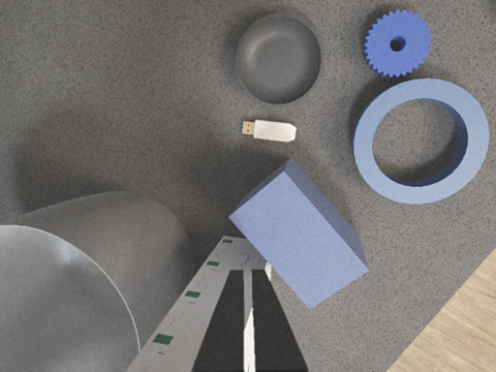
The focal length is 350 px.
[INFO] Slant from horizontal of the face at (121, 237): 89°
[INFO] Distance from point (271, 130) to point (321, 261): 131 millimetres
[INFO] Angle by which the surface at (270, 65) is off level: 0°
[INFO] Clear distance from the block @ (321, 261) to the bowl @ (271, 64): 49 millimetres
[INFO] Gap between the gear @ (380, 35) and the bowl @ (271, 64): 33 millimetres
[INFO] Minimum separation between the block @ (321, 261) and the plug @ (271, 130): 16 millimetres
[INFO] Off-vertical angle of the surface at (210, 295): 0°
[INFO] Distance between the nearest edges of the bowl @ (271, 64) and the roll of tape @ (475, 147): 47 millimetres
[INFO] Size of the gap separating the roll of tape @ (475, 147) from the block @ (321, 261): 40 millimetres
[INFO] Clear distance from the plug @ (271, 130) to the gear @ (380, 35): 82 millimetres
